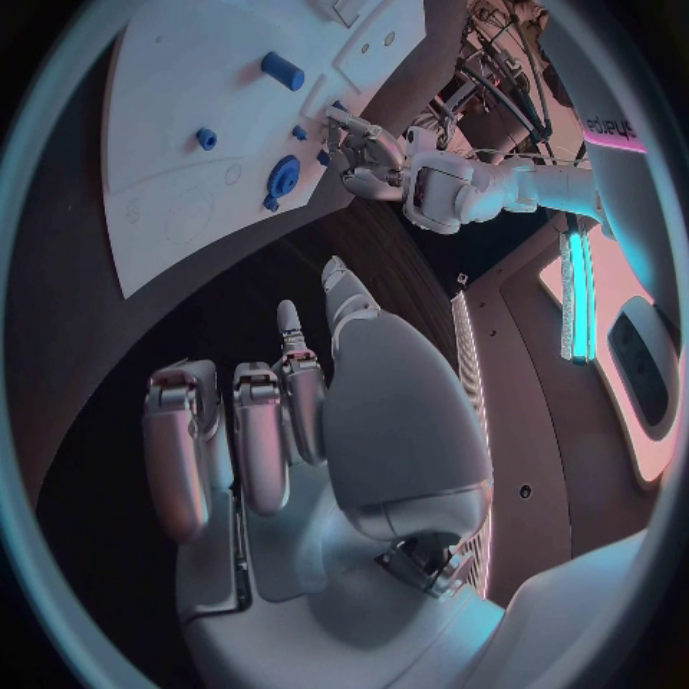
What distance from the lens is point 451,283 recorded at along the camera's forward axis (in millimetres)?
2595

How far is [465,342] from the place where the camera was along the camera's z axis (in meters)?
1.939

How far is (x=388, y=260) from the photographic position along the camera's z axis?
1656mm

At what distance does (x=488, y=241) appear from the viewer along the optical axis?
221.5 centimetres

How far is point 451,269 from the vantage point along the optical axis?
2.526 m

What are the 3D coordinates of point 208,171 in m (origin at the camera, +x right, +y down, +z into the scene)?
(-0.132, -0.140, 0.139)

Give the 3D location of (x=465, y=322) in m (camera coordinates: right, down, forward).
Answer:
(1.616, -0.223, 2.158)

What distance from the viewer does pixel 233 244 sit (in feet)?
0.950

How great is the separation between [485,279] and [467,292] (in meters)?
0.332

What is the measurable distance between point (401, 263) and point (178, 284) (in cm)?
193.7

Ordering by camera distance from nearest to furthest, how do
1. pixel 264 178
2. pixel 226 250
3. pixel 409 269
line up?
1. pixel 264 178
2. pixel 226 250
3. pixel 409 269

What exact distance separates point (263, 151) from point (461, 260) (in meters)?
3.073

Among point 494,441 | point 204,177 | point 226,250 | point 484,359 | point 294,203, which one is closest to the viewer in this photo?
point 204,177

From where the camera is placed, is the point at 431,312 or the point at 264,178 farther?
the point at 431,312

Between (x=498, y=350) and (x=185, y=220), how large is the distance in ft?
7.097

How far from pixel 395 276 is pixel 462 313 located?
1.363 metres

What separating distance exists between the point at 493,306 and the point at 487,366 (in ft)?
2.623

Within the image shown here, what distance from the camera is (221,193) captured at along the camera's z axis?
0.582 ft

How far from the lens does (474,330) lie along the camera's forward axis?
6.329 ft

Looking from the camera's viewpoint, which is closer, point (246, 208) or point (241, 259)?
point (246, 208)

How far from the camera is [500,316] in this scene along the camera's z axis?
5.578 feet

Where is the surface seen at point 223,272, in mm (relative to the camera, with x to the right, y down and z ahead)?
(-215, -107, 311)
